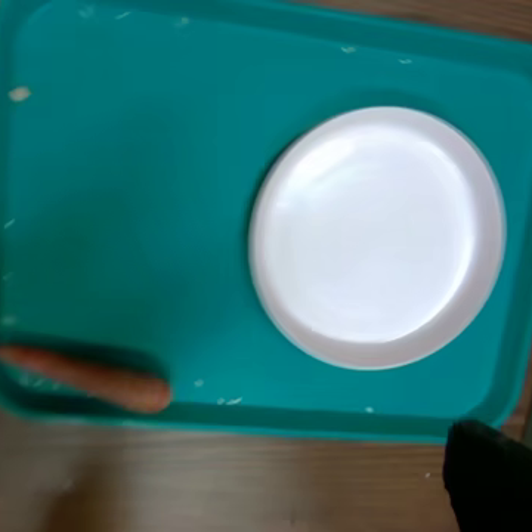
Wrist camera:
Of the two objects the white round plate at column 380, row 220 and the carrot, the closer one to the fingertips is the carrot.
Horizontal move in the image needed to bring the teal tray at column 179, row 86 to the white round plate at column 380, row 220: right.
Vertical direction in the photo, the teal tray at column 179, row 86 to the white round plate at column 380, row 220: down.
